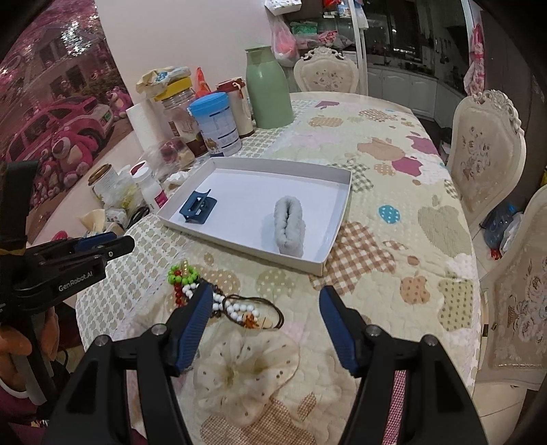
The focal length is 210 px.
- direct distance the surface at [297, 177]–the cream dotted organza scrunchie seen at [246, 369] (centimeters): 35
- the surface at [205, 199] distance from viewpoint (centimeters): 40
- the surface at [89, 243] depth (centimeters): 17
- camera distance difference the white beads seen at [236, 308] vs the cream dotted organza scrunchie seen at [246, 369] (centimeters): 7
- the surface at [218, 60]-the surface at [135, 206] closer to camera: surface at [135, 206]
- the surface at [302, 180] z distance from camera (centimeters): 40
- the surface at [297, 177] distance from lens (centimeters): 41
